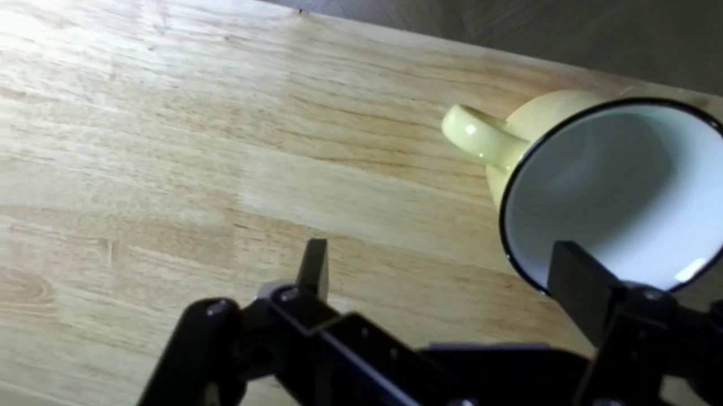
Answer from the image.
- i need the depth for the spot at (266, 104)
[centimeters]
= 26.4
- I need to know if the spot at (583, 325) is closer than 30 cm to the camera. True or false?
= true
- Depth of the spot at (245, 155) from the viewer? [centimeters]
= 27.9
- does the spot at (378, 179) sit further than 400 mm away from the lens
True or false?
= false
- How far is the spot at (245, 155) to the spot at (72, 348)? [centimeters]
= 26.0
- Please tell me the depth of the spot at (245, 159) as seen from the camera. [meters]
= 0.280
